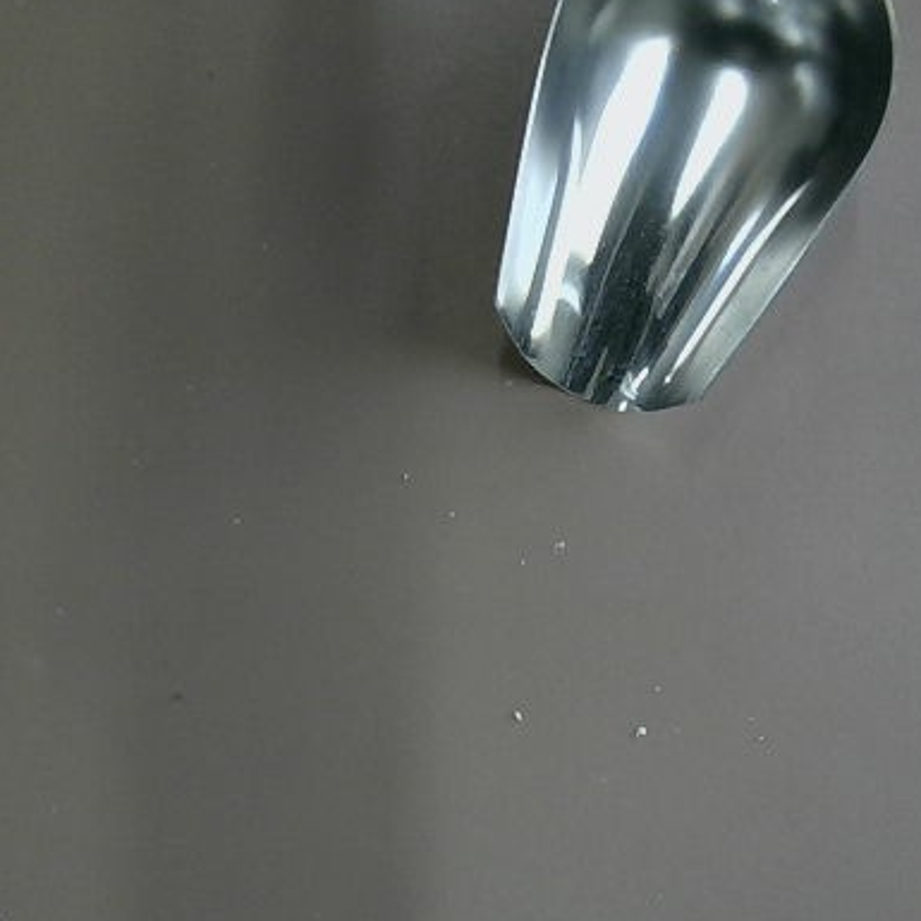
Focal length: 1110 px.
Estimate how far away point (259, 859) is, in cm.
34.8
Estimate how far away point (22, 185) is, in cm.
34.1
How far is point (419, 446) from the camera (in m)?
0.346
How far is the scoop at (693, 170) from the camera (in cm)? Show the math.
Actual span ≈ 9.2 cm
Opposite edges: (524, 133), (837, 202)
Apparent span = √((837 − 524)² + (202 − 133)²) = 321 px
Depth = focal length × actual span / apparent span = 1110 × 9.2 / 321 = 31.8 cm
